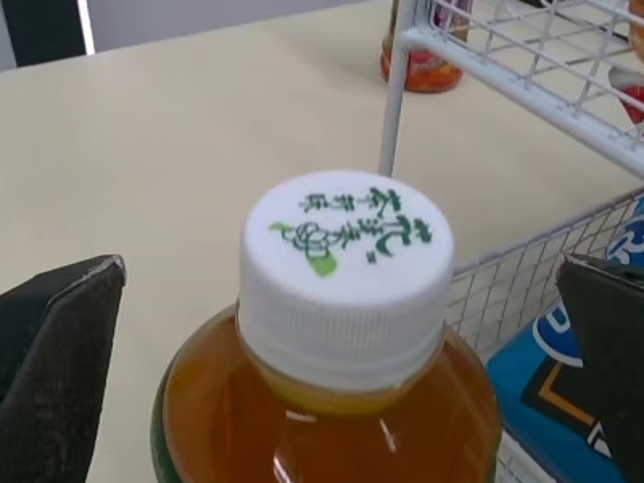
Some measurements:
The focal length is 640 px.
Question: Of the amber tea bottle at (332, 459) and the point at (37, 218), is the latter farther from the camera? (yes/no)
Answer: Yes.

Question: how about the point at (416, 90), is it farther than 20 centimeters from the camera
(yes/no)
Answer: Yes.

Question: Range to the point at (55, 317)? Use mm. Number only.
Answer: 72

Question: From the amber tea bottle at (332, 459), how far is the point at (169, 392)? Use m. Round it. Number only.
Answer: 0.03

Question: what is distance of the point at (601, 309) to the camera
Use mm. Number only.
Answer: 90

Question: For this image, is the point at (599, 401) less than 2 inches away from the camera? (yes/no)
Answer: No.

